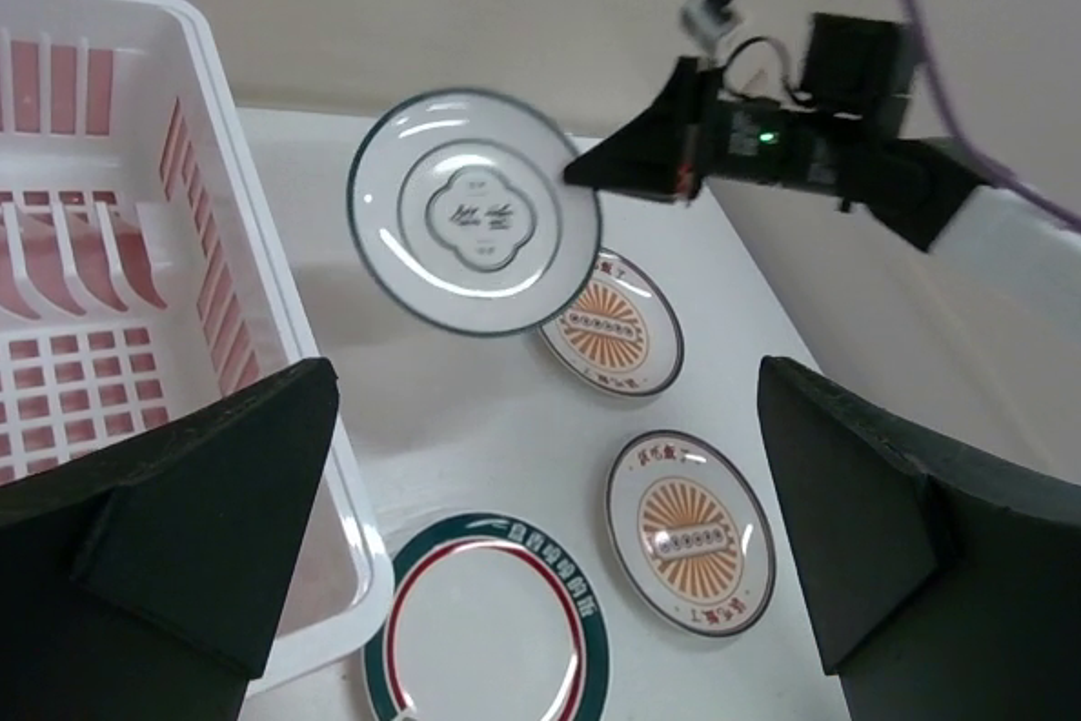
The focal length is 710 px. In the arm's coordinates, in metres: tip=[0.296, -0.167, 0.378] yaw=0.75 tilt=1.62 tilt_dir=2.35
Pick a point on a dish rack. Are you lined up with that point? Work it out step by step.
Dish rack: at (141, 301)
Spot straight below the gripper: (234, 712)
Offset right in the image ≈ -0.130 m
Offset up in the image ≈ 0.220 m
Image right, in the arm's axes = (cos(yaw), sin(yaw)) = (cos(0.75), sin(0.75)) = (0.732, 0.682)
Image up, in the arm's axes = (-sin(yaw), cos(yaw)) = (-0.682, 0.732)
Move = offset right · image right + offset up · image up = -0.130 · (0.732, 0.682) + 0.220 · (-0.682, 0.732) = (-0.245, 0.072) m
Target = tip + move = (0.296, -0.167) + (-0.245, 0.072) = (0.051, -0.095) m
Length of the move = √((-0.245)² + 0.072²) = 0.255 m
Lined up (within 0.02 m)? 0.255 ≥ 0.02, so no
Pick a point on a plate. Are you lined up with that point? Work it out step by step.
Plate: at (468, 228)
Spot straight below the gripper: (234, 712)
Offset right in the image ≈ 0.047 m
Offset up in the image ≈ 0.268 m
Image right, in the arm's axes = (cos(yaw), sin(yaw)) = (cos(0.75), sin(0.75)) = (0.732, 0.682)
Image up, in the arm's axes = (-sin(yaw), cos(yaw)) = (-0.682, 0.732)
Move = offset right · image right + offset up · image up = 0.047 · (0.732, 0.682) + 0.268 · (-0.682, 0.732) = (-0.148, 0.228) m
Target = tip + move = (0.296, -0.167) + (-0.148, 0.228) = (0.148, 0.061) m
Length of the move = √((-0.148)² + 0.228²) = 0.272 m
Lined up (within 0.02 m)? 0.272 ≥ 0.02, so no
